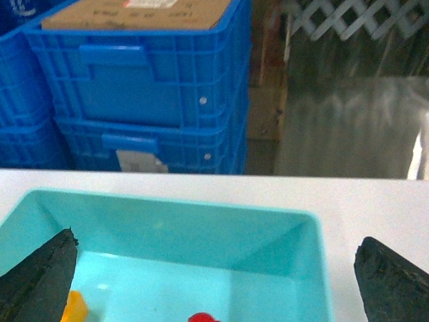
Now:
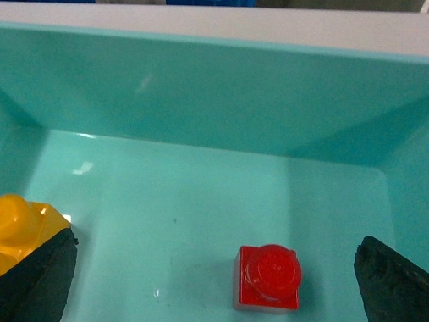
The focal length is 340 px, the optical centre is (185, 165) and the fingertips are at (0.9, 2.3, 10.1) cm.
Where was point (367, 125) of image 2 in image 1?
[269, 248]
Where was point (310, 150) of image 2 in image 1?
[243, 265]
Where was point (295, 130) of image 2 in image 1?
[228, 252]
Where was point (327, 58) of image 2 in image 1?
[231, 210]
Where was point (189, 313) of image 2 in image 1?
out of view
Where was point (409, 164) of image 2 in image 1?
[302, 273]
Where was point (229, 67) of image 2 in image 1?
[185, 215]
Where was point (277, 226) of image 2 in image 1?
[220, 313]
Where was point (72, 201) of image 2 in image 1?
[92, 295]
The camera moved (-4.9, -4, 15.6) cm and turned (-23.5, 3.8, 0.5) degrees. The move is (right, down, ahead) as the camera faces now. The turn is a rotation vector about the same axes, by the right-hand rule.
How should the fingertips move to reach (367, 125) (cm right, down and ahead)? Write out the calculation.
Match in image 1: (269, 248)
Lens distortion: small
With the camera's turn undone = (269, 248) rotated by (23.5, -3.8, -0.5) degrees = (244, 106)
Shift in x = 244 - 367 = -123 px
Pixels from centre = 244 - 185 = 59 px
Depth = (focal length · move right - pixels from centre · move ahead) / shift = (340 · (-4.9) - 59 · 15.6) / (-123) = (-1666 - 920.4) / (-123) = -2586.4 / (-123) = 21.0 cm
Right of the camera = (x - centre x) · depth / focal length = (367 - 185) · 21.0 / 340 = 11.2 cm
Down from the camera = (y - centre y) · depth / focal length = (125 - 165) · 21.0 / 340 = -2.5 cm
Offset = (right, down, depth) - fingertips = (11.2, -2.5, 21.0) - (0.9, 2.3, 10.1) = (10.3, -4.8, 10.9) cm
Between the fingers? no
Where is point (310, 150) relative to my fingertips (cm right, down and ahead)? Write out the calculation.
Match in image 1: (243, 265)
Lens distortion: small
With the camera's turn undone = (243, 265) rotated by (23.5, -3.8, -0.5) degrees = (218, 122)
Shift in x = 218 - 310 = -92 px
Pixels from centre = 218 - 185 = 33 px
Depth = (focal length · move right - pixels from centre · move ahead) / shift = (340 · (-4.9) - 33 · 15.6) / (-92) = (-1666 - 514.8) / (-92) = -2180.8 / (-92) = 23.7 cm
Right of the camera = (x - centre x) · depth / focal length = (310 - 185) · 23.7 / 340 = 8.7 cm
Down from the camera = (y - centre y) · depth / focal length = (150 - 165) · 23.7 / 340 = -1.0 cm
Offset = (right, down, depth) - fingertips = (8.7, -1.0, 23.7) - (0.9, 2.3, 10.1) = (7.8, -3.3, 13.6) cm
Between the fingers? no
